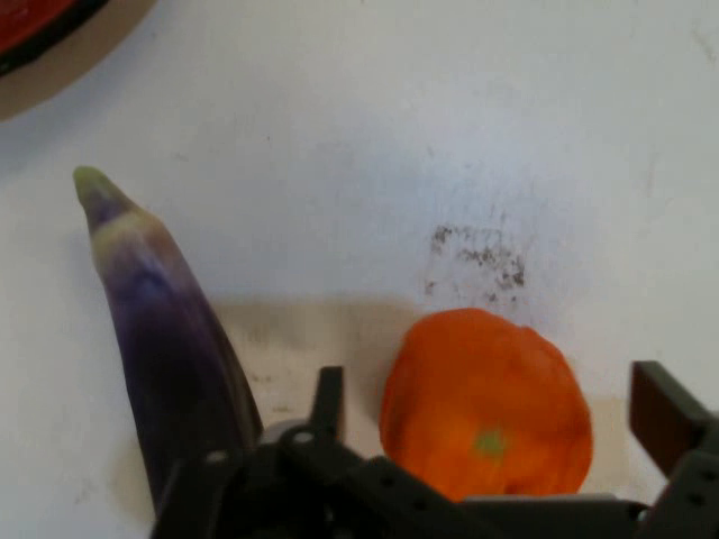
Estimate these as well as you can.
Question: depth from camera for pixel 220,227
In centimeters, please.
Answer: Approximately 23.1 centimeters.

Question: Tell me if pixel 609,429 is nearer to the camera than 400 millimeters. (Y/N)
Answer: Y.

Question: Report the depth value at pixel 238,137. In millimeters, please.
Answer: 231 millimeters or so.

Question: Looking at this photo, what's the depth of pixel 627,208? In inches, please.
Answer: Estimated at 9.2 inches.

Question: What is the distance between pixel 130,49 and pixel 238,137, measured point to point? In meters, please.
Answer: roughly 0.046 meters

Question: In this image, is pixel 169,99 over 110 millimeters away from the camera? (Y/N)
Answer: Y.

